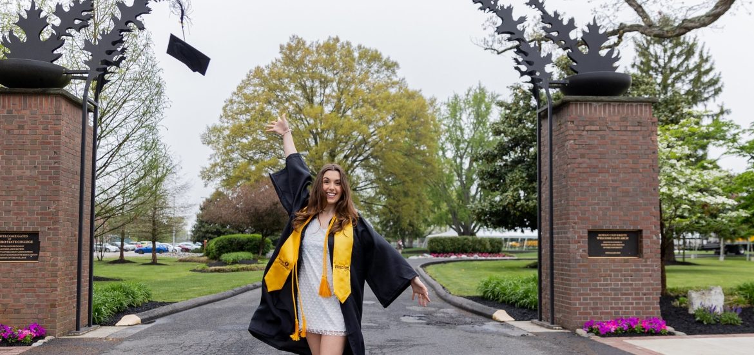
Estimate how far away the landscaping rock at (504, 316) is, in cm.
965.6
